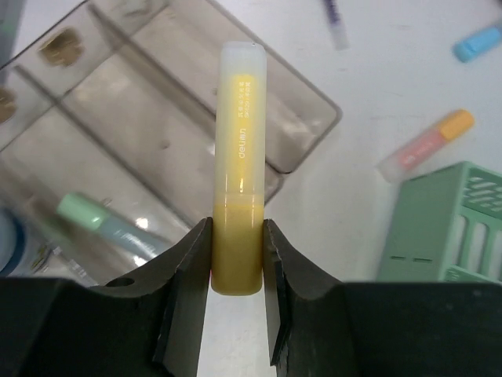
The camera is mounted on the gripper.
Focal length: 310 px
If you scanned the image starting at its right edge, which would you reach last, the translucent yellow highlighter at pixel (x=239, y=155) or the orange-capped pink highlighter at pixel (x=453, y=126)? the translucent yellow highlighter
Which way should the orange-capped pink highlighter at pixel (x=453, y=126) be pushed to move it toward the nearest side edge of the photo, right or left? right
